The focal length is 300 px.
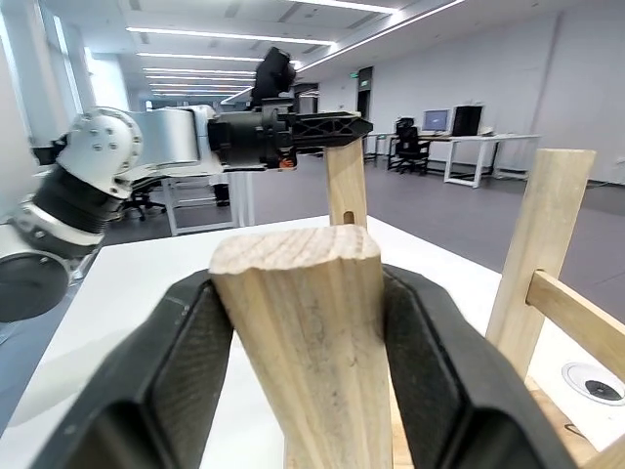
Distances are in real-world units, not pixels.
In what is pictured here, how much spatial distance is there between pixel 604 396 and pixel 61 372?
570 millimetres

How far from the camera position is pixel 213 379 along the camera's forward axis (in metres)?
0.078

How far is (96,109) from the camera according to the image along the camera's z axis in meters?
0.251

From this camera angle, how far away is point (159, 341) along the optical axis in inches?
2.39

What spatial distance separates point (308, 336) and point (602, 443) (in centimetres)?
33.3

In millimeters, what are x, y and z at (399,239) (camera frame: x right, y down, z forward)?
(207, -27, 690)

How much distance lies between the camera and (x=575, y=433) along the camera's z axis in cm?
24.0

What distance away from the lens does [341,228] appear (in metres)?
0.091

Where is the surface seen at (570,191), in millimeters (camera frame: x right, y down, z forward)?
(145, -33, 165)

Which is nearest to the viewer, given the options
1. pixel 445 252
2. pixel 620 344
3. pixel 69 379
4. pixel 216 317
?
pixel 216 317

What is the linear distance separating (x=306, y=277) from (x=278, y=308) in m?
0.012

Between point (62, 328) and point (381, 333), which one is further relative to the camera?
point (62, 328)

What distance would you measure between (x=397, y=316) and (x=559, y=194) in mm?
155

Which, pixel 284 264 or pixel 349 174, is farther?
pixel 349 174

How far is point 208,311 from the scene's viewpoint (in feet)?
0.252

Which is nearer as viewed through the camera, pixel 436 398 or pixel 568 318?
pixel 436 398

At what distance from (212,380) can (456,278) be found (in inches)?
20.34

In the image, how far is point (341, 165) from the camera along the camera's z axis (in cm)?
24.0

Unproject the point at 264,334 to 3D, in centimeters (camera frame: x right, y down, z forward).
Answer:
(-1.3, 2.3, 8.2)

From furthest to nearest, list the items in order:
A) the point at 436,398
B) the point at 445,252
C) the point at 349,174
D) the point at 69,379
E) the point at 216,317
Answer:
the point at 445,252
the point at 69,379
the point at 349,174
the point at 216,317
the point at 436,398

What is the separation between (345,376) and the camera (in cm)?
8.9

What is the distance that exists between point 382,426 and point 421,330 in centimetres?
6.2

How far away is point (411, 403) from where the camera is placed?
69mm
